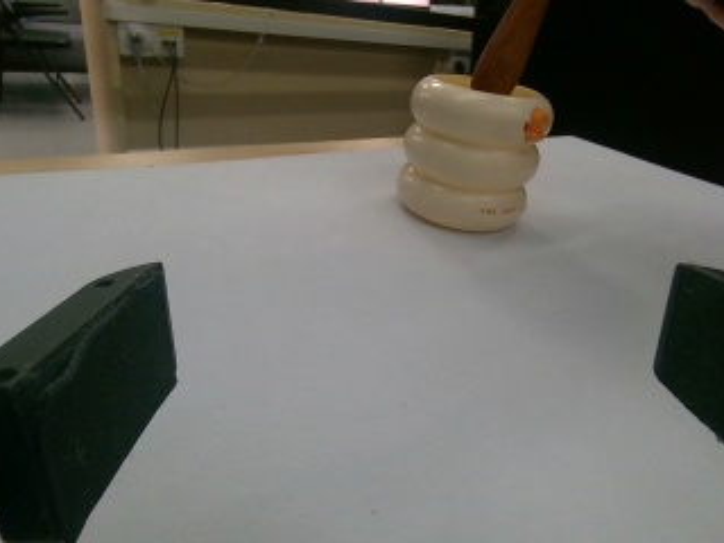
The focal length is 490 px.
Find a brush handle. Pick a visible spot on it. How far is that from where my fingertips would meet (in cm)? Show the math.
Where the fingertips would meet: at (406, 280), depth: about 11.2 cm
Brush handle: at (503, 59), depth: about 33.9 cm
Ahead = object depth - fingertip depth = 33.9 - 11.2 = 22.7 cm
Right of the fingertips: about 8.8 cm
Down from the fingertips: about -14.9 cm
Distance = sqrt(ahead^2 + right^2 + down^2) = sqrt(22.7^2 + 8.8^2 + (-14.9)^2) = 28.5 cm
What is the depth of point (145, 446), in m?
0.175
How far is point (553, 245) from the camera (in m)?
0.375
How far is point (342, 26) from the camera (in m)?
1.582
